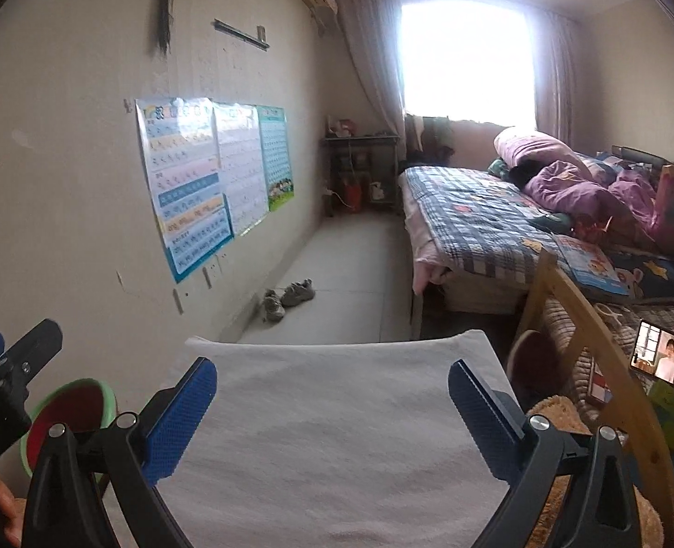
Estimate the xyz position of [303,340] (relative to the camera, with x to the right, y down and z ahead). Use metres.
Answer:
(-0.134, 0.266, 1.129)

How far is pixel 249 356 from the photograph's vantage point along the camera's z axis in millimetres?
431

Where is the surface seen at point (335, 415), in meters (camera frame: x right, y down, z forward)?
(-0.001, 0.179, 0.331)

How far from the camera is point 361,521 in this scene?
0.204 m

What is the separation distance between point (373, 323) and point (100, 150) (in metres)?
1.139

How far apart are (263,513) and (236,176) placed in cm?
116.9

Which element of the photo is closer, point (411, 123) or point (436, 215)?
point (436, 215)

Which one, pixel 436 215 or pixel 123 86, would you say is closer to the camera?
pixel 123 86

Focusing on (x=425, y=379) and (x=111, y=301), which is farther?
(x=111, y=301)

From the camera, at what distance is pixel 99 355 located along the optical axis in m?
0.493

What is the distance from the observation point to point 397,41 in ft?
6.503

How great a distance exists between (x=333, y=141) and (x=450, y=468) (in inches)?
105.06

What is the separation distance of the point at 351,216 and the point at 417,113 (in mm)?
1239

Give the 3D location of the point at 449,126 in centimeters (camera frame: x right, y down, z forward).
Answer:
(108.0, -142.0, 234.4)

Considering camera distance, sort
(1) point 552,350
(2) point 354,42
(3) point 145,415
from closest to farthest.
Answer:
(3) point 145,415 < (1) point 552,350 < (2) point 354,42

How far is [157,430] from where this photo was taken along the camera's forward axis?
0.060 metres

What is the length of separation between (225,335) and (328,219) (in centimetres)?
164.0

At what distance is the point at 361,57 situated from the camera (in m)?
2.150

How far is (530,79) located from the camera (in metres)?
1.912

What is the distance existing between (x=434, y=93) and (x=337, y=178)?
1325mm

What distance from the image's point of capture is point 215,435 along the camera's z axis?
300 millimetres

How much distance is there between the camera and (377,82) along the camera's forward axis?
222.8 centimetres

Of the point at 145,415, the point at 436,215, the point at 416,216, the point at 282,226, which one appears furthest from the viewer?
the point at 282,226
